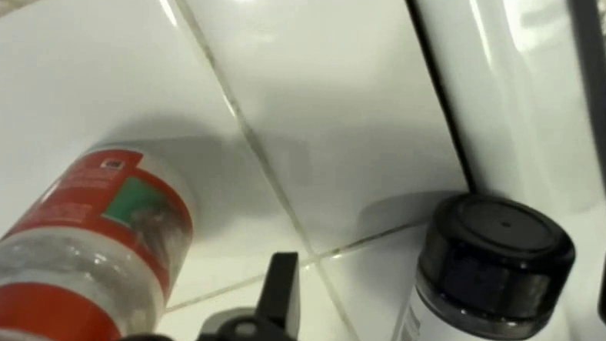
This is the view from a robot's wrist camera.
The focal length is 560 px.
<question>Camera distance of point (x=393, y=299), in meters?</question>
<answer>0.206</answer>
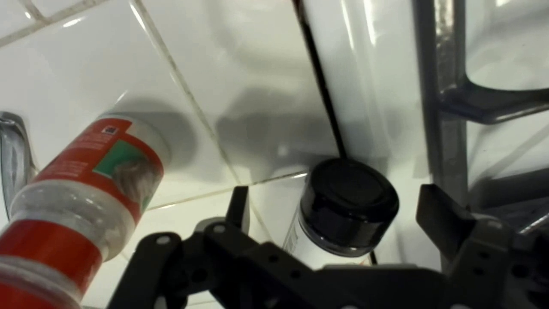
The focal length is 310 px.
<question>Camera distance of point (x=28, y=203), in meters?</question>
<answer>0.108</answer>
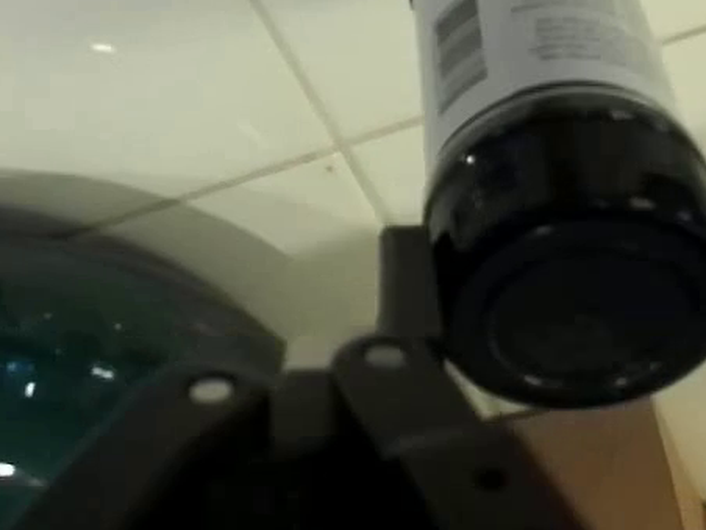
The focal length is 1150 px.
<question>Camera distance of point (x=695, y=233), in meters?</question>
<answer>0.150</answer>
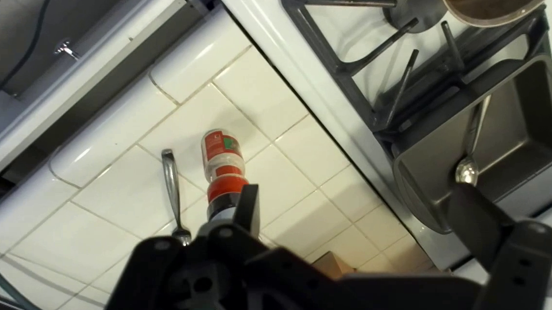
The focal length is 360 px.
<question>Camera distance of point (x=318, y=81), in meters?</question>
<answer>0.417</answer>
